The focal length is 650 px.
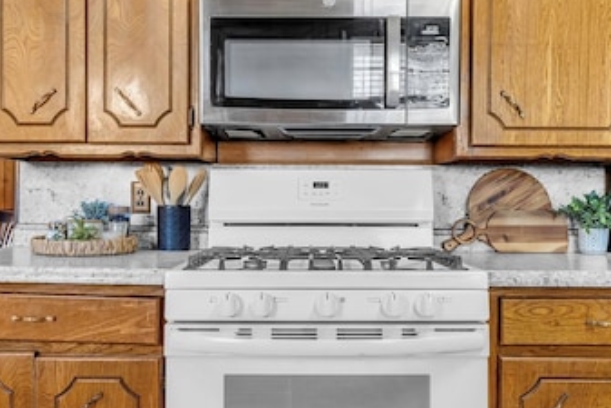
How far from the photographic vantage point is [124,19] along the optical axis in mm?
2003

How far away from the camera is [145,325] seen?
1656 millimetres

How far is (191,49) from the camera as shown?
2015 mm

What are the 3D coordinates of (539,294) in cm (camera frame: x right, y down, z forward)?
(60, 23, 167)

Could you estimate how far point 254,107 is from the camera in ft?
6.53

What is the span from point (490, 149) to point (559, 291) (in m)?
0.53

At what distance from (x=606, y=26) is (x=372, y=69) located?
28.7 inches

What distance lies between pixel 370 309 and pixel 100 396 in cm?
72

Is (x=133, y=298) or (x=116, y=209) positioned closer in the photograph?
(x=133, y=298)

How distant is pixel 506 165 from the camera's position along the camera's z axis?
7.47 ft

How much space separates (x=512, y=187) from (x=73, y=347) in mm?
1509

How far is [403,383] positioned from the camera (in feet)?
5.38

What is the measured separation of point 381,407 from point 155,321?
2.02ft

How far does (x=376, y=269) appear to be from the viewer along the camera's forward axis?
1682 millimetres

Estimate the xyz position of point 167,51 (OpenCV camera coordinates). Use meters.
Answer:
(-0.43, -0.47, 2.01)

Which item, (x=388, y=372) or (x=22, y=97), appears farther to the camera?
(x=22, y=97)

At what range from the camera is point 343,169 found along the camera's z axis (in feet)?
7.24

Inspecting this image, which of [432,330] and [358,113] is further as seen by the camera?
[358,113]

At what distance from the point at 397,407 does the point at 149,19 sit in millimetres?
1351

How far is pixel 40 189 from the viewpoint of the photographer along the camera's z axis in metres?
2.30

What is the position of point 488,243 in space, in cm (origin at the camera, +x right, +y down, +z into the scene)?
(63, 14, 223)
